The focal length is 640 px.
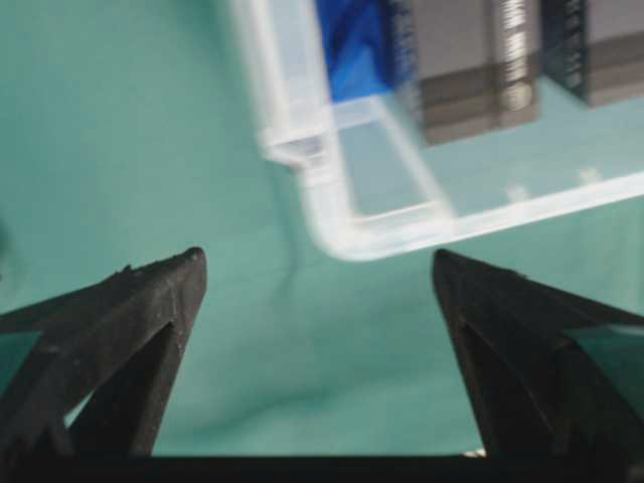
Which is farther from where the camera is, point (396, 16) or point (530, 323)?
point (396, 16)

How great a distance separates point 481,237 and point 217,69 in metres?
0.218

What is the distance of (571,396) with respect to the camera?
88mm

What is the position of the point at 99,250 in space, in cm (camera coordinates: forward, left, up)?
(42.9, 14.2, -0.9)

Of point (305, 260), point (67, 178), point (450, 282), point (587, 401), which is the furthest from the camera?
point (305, 260)

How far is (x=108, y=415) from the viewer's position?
0.129 metres

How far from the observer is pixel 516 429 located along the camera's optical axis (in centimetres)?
12.4

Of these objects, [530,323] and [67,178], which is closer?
[530,323]

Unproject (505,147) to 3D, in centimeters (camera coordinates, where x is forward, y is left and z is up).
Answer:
(30.0, -9.1, 4.2)

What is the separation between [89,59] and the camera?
0.369m

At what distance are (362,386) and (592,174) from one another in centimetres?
30.0

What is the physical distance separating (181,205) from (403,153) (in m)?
0.169

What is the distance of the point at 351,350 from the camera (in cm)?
49.6

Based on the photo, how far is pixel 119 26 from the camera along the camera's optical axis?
36.2cm

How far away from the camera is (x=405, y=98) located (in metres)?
0.315

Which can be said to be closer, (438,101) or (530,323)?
(530,323)

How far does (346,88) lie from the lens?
14.13 inches

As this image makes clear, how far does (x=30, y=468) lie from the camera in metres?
0.087

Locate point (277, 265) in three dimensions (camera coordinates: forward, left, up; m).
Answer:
(0.451, 0.025, -0.020)

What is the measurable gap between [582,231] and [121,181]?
32.5 centimetres

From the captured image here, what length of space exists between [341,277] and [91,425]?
34.1 cm

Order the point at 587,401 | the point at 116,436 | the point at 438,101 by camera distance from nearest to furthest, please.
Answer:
1. the point at 587,401
2. the point at 116,436
3. the point at 438,101

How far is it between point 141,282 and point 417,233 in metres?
0.151
